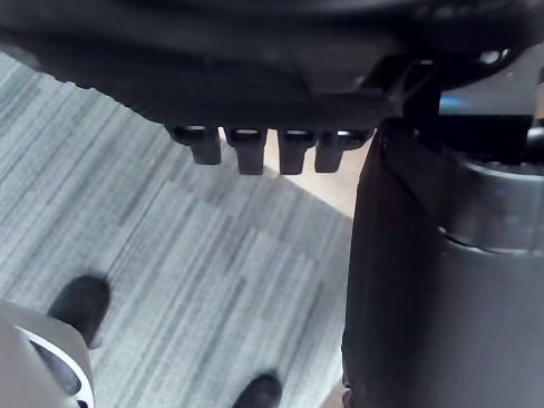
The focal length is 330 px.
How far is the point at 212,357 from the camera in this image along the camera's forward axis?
0.547 metres

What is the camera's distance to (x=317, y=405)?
58.5 centimetres

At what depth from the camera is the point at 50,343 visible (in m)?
0.188

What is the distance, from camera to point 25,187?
522 millimetres

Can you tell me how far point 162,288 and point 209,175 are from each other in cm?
20.7

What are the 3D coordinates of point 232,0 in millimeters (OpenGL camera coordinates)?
(-4, 23, -40)

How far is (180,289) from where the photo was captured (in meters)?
0.555

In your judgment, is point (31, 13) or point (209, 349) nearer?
point (31, 13)

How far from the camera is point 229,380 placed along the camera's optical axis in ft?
1.797

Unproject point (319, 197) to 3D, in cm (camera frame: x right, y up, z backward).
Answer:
(9.6, 1.2, -67.1)

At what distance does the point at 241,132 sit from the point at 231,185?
0.504 m

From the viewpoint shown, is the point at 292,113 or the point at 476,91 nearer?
the point at 476,91

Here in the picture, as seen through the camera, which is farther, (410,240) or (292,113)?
(292,113)

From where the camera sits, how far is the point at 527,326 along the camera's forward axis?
3.9 centimetres

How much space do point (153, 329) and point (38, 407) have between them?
419 mm

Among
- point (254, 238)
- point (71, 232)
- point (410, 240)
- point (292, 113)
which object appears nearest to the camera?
point (410, 240)

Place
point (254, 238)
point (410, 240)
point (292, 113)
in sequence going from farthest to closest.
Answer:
point (254, 238)
point (292, 113)
point (410, 240)

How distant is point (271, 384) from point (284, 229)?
27.2 cm

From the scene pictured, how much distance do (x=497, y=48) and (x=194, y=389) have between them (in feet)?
1.969

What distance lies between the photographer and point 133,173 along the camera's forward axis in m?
0.572

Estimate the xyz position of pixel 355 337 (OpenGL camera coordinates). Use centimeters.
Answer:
(1.5, -2.4, -5.9)

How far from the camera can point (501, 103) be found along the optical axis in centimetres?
4.8

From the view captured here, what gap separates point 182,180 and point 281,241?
207 millimetres
